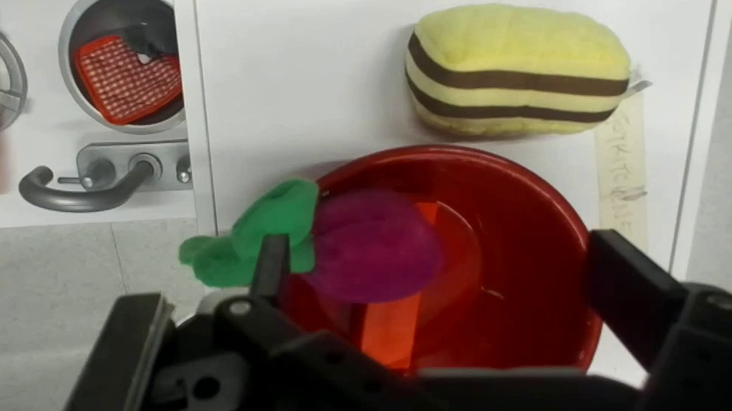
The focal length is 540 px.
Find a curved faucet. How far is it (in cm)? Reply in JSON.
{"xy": [76, 201], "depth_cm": 48.0}
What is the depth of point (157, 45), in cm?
60.8
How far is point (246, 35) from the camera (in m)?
0.240
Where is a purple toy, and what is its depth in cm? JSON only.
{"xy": [380, 248], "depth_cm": 20.5}
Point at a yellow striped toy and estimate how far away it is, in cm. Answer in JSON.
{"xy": [517, 67], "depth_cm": 20.4}
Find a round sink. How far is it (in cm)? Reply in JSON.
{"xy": [67, 56], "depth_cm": 58.9}
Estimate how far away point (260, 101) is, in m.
0.248
